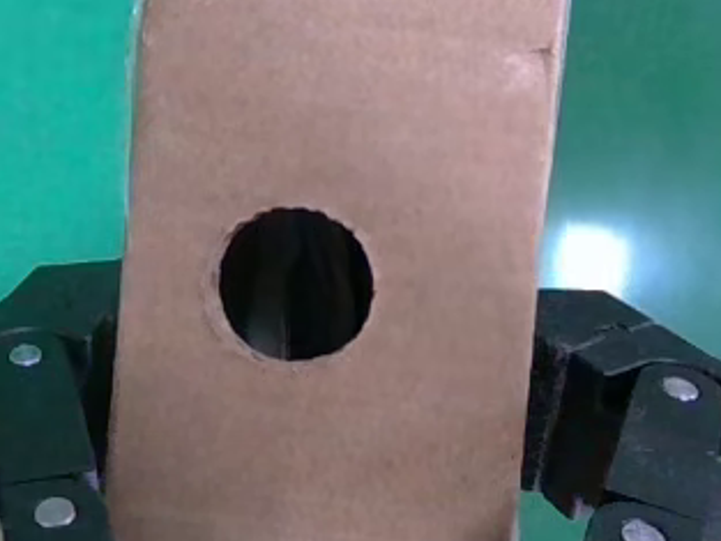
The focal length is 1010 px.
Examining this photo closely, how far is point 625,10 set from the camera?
2.417 ft

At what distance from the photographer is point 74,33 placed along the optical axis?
1.867 ft

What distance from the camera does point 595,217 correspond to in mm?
726

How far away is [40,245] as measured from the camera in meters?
0.553

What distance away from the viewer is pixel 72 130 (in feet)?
1.859

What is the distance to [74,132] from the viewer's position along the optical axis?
1.861ft

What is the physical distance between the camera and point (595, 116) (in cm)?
72.7

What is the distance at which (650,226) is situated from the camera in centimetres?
74.0
